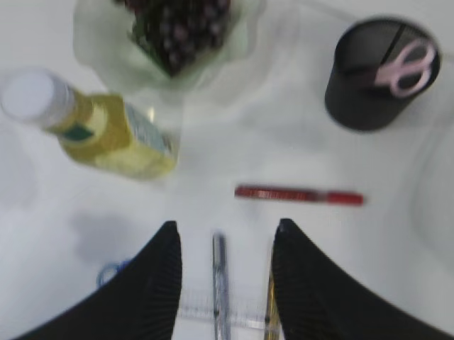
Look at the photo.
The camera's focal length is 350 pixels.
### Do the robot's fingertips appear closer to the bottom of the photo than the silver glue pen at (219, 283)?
no

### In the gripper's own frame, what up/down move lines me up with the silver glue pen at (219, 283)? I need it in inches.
down: 7.5

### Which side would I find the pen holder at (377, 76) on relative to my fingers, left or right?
right

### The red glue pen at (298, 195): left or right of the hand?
right

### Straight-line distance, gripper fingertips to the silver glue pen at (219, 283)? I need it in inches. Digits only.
10.0

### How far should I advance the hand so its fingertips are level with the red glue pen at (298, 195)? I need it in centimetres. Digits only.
21.3

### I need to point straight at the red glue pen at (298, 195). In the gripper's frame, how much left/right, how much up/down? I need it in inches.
right: 3.2, down: 4.5

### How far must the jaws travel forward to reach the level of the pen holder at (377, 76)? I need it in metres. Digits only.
0.223

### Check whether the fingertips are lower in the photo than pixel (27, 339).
no

